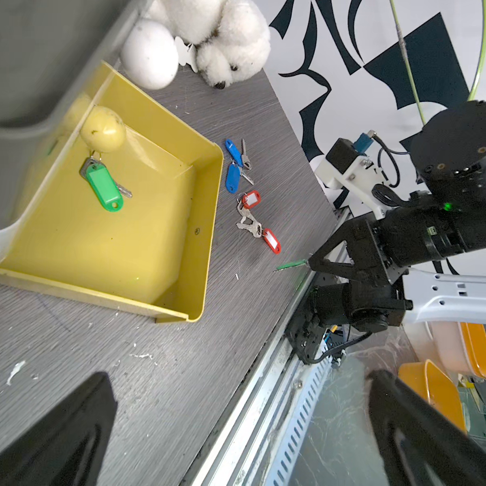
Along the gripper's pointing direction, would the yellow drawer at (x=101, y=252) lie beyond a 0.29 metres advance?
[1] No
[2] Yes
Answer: [1] No
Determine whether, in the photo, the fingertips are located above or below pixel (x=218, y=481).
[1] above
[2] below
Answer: [1] above
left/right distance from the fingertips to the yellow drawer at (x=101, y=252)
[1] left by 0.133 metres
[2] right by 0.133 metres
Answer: [1] left by 0.133 metres
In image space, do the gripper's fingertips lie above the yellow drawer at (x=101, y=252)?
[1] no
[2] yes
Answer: [1] no
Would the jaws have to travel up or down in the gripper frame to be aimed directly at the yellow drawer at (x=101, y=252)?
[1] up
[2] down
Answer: [2] down
